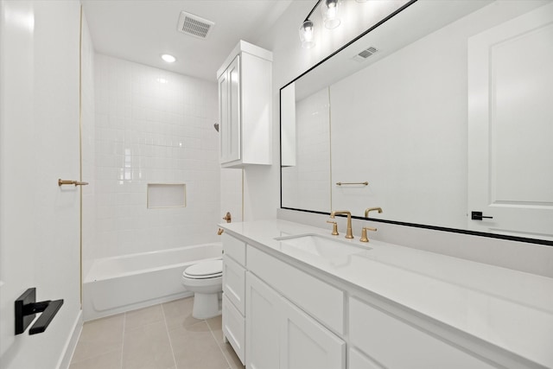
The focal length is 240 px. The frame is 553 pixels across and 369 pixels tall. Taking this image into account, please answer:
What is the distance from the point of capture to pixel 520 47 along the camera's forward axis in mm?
784

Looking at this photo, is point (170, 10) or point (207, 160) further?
point (207, 160)

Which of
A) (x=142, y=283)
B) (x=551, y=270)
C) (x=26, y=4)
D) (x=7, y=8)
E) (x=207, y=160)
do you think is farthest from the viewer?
(x=207, y=160)

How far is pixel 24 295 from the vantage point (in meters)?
0.50

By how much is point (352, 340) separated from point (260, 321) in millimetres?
617

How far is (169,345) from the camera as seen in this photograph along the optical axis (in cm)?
178

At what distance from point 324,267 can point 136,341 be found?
71.6 inches

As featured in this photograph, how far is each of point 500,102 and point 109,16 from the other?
281 centimetres

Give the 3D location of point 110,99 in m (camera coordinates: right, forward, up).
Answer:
(-1.89, 2.75, 0.96)

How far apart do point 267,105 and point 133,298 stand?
7.18ft

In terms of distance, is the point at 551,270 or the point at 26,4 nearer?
the point at 26,4

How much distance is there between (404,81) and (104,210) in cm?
311

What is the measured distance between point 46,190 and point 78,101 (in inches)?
38.9

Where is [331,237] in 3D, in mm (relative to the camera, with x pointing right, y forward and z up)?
(303, 1336, -291)

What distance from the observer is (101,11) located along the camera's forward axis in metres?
2.03

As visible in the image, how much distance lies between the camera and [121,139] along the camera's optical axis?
9.25ft

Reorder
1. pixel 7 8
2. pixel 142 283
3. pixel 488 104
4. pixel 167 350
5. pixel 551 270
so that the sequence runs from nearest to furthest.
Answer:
pixel 7 8 → pixel 551 270 → pixel 488 104 → pixel 167 350 → pixel 142 283

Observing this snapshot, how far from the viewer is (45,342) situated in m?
1.19

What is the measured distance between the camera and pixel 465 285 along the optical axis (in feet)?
2.23

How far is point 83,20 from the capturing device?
2.03m

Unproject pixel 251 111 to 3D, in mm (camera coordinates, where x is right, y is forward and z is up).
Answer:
(-210, 1992, 598)

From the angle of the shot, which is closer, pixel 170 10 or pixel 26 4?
pixel 26 4

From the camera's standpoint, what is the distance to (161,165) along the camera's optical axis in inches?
120
